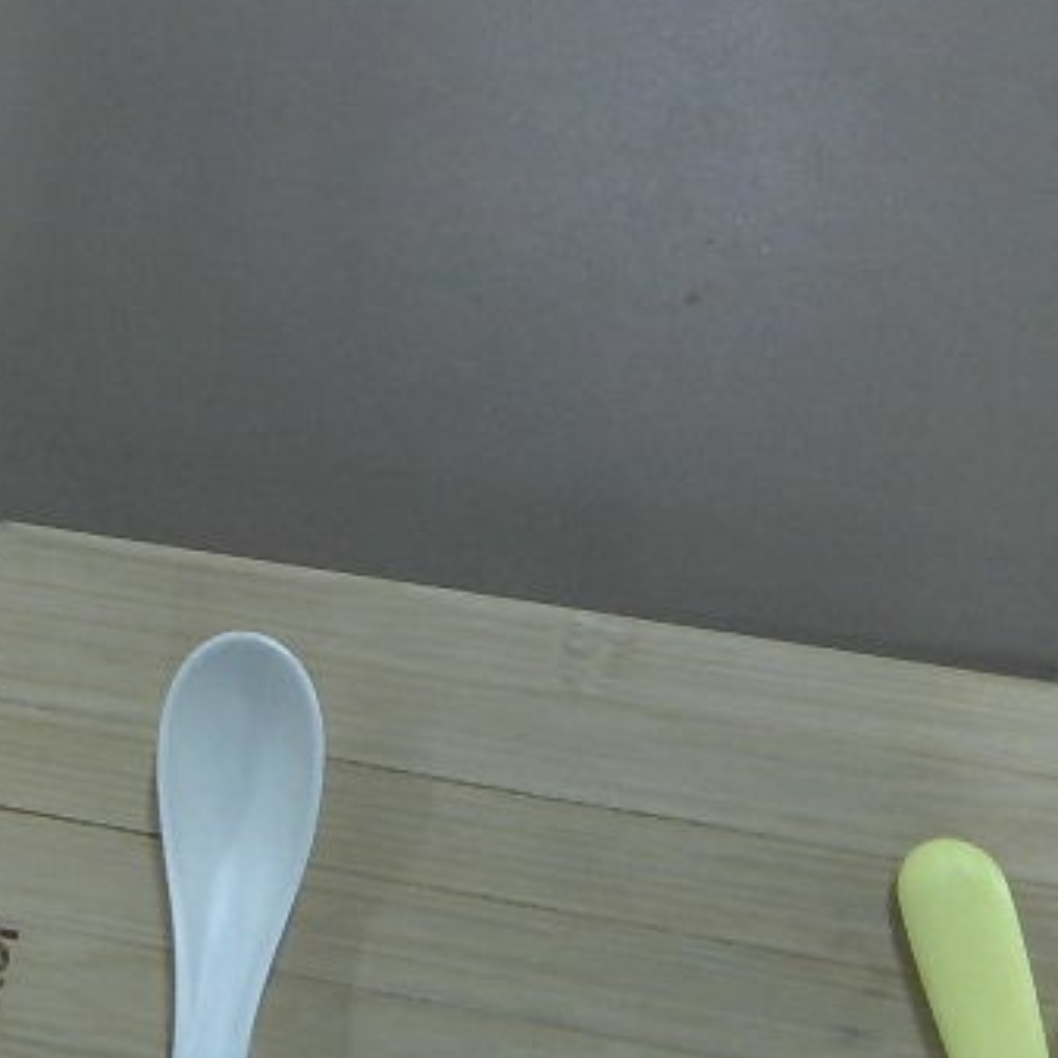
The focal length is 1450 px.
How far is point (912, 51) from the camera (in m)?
0.389
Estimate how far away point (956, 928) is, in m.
0.294
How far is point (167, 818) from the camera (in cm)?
30.8
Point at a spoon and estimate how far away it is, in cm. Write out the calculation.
Position in the image: (239, 724)
Edges: (167, 857), (305, 857)
Size in the image = 305 - 167 = 138 px
Physical size ≈ 2.9 cm
Distance from the camera = focal length * physical size / size in the image = 1450 * 2.9 / 138 = 30.5 cm
